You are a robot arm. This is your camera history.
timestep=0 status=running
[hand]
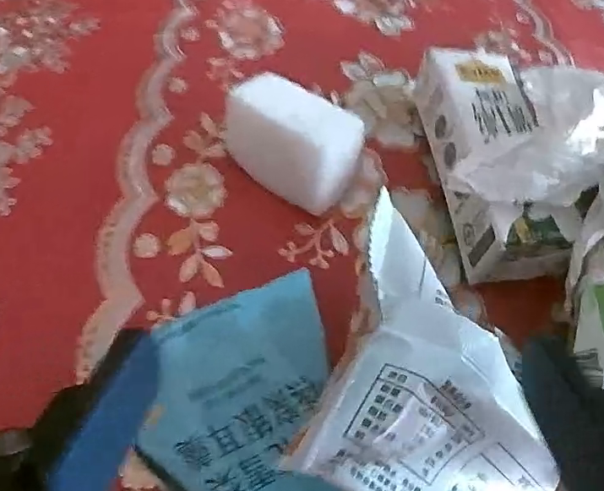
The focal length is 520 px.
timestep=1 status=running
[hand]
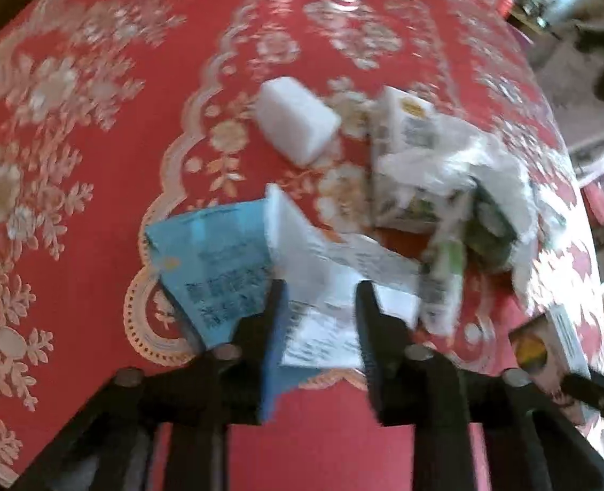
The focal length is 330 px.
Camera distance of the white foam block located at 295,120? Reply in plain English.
The camera is 8.1 in from the white foam block located at 295,120.
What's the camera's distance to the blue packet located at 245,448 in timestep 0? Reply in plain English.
Somewhere near 6.2 in.
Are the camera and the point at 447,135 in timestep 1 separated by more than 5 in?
Yes.
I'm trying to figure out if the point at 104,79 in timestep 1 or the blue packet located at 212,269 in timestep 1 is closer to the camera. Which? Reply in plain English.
the blue packet located at 212,269 in timestep 1
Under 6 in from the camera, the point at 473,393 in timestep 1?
Yes.
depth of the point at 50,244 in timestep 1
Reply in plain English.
That's 6.7 in.
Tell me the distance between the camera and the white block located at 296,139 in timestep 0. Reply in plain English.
I'd estimate 8.1 in.
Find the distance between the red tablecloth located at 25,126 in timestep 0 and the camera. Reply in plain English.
The camera is 9.9 in from the red tablecloth located at 25,126 in timestep 0.
